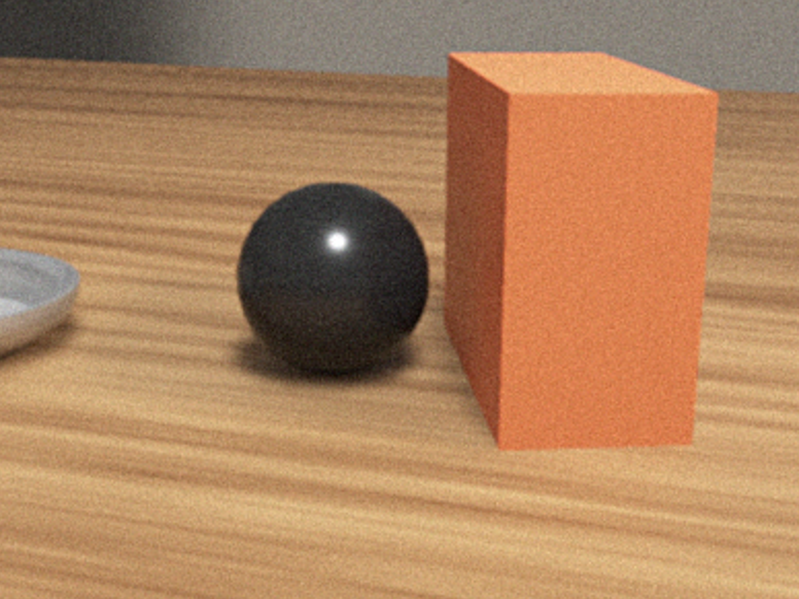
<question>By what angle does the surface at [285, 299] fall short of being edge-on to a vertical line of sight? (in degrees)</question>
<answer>1 degree</answer>
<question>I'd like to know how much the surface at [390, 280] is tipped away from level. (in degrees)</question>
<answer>79 degrees</answer>
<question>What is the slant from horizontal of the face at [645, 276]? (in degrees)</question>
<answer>90 degrees</answer>
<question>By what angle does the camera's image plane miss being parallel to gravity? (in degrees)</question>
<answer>15 degrees</answer>
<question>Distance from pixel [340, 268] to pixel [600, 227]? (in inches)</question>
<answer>2.1 in</answer>
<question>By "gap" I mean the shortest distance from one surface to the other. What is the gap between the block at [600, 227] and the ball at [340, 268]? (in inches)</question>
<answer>0.3 in</answer>
